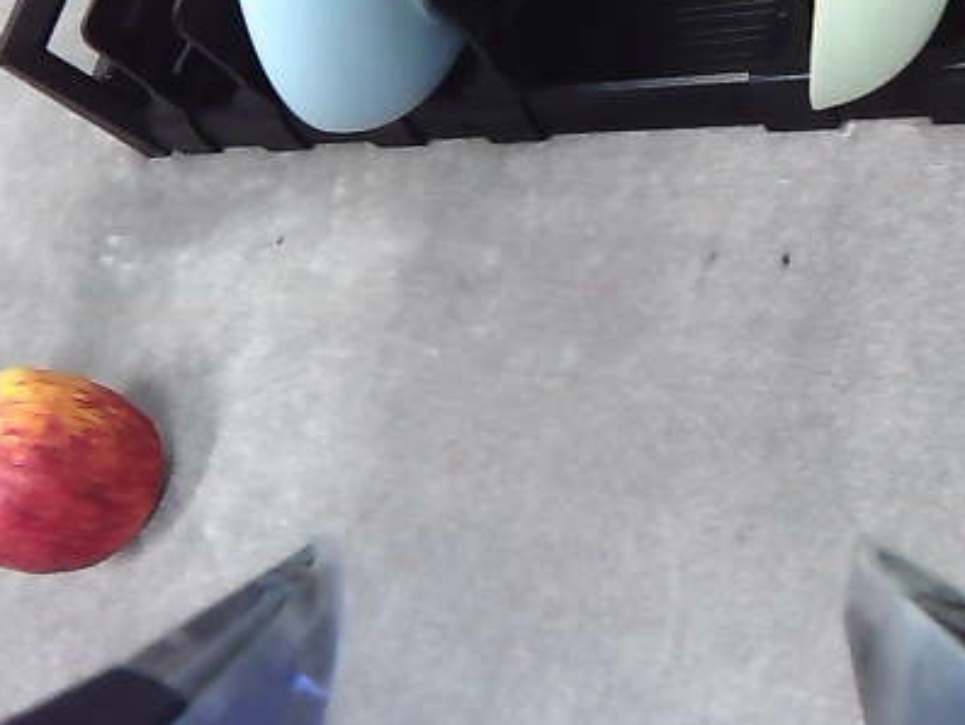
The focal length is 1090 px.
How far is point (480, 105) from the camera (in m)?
0.383
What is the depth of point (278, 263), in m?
0.435
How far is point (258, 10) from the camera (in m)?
0.278
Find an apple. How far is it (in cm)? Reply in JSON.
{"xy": [47, 468], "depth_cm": 37.2}
